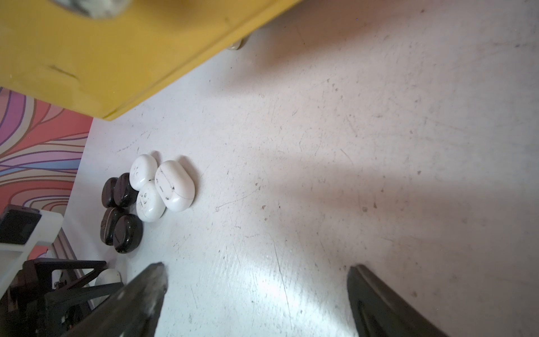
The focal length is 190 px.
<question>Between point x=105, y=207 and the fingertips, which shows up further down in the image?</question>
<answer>the fingertips</answer>
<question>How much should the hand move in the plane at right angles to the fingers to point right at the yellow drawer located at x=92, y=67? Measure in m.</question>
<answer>left by 0.072 metres; up by 0.088 metres</answer>
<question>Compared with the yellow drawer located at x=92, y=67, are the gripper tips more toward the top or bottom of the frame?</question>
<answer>bottom</answer>
